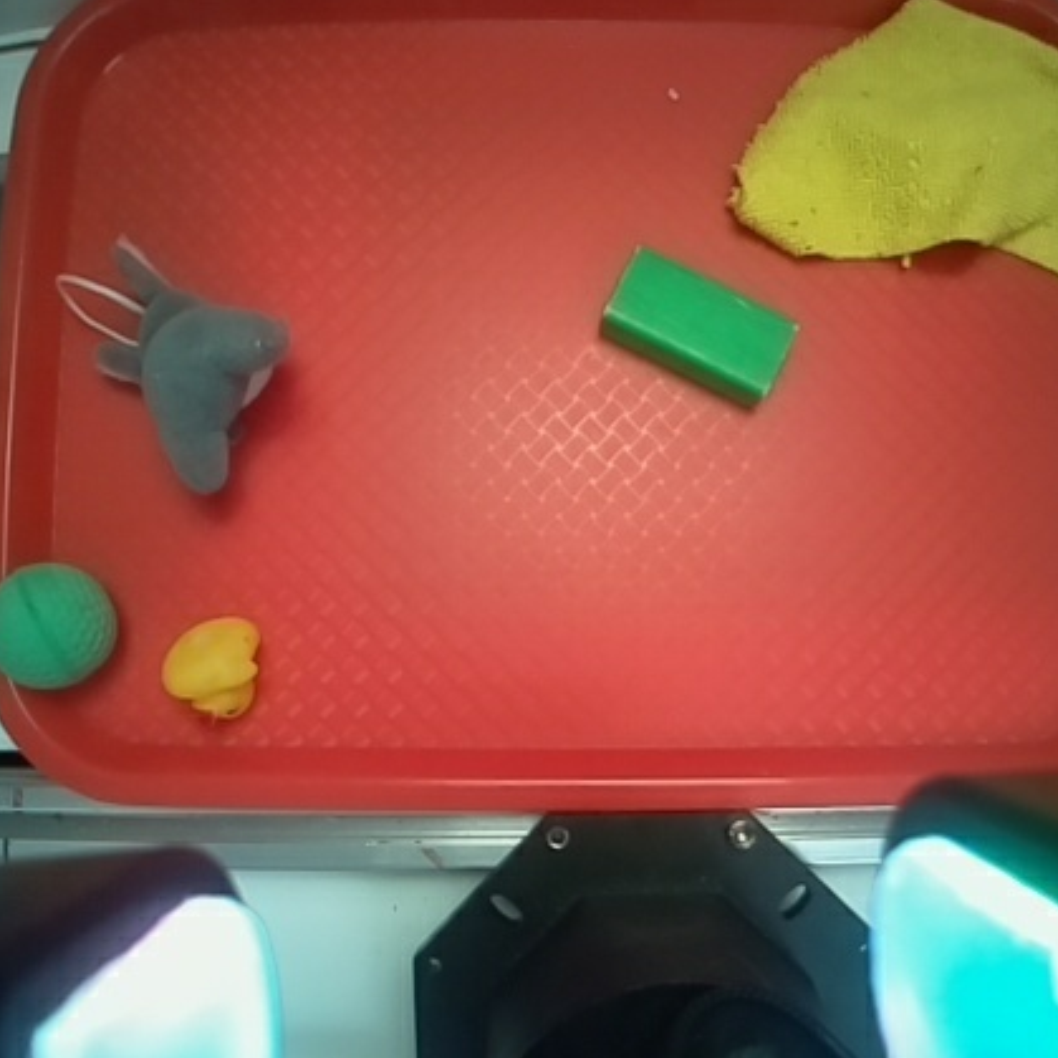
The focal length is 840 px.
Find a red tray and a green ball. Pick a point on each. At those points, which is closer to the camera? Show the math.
Red tray: at (574, 746), depth ≈ 28.4 cm
Green ball: at (49, 622), depth ≈ 25.0 cm
Comparison: 25.0 < 28.4
Closer: green ball
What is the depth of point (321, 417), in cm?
28.9
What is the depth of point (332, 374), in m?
0.290
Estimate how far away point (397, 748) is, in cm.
28.2
